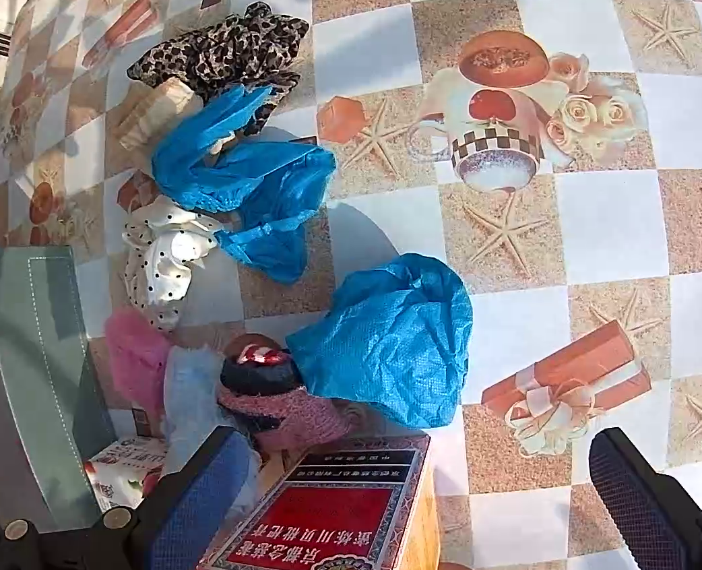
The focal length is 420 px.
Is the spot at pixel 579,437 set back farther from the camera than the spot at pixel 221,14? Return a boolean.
False

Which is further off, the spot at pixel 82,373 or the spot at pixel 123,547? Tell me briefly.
Farther: the spot at pixel 82,373

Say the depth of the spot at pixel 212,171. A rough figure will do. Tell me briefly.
Approximately 21 centimeters.

